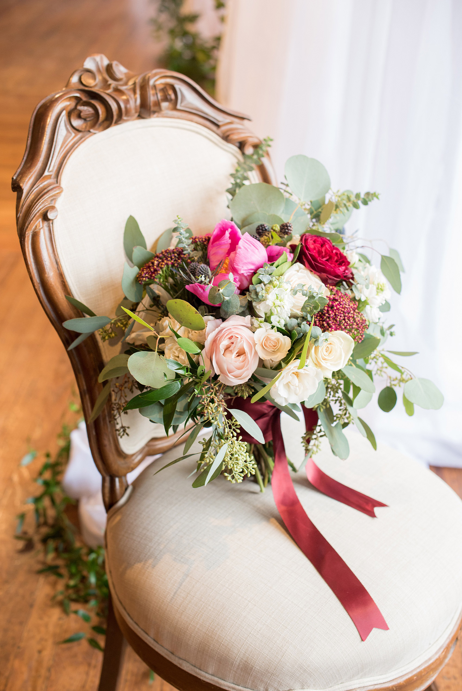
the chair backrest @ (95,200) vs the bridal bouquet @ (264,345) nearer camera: bridal bouquet
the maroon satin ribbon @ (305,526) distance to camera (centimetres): 80.7
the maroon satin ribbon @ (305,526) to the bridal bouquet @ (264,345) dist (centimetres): 23.6
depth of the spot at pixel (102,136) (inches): 33.0
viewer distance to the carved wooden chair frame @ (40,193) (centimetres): 78.7
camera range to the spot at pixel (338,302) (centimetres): 71.4
